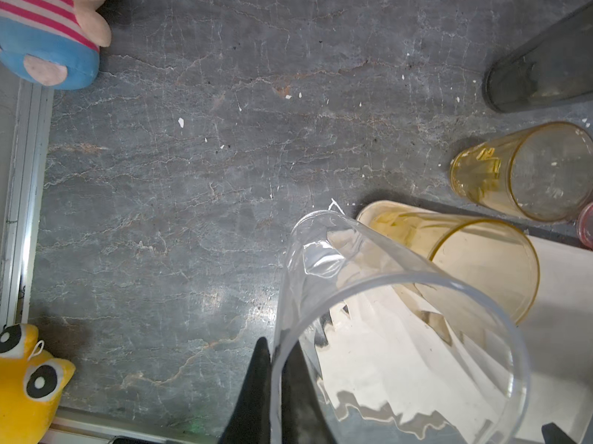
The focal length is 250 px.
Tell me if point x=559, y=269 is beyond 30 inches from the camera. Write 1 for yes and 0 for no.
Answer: 0
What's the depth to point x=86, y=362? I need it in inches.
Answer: roughly 12.4 inches
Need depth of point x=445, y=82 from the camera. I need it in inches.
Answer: roughly 12.0 inches
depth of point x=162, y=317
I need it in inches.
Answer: roughly 12.4 inches
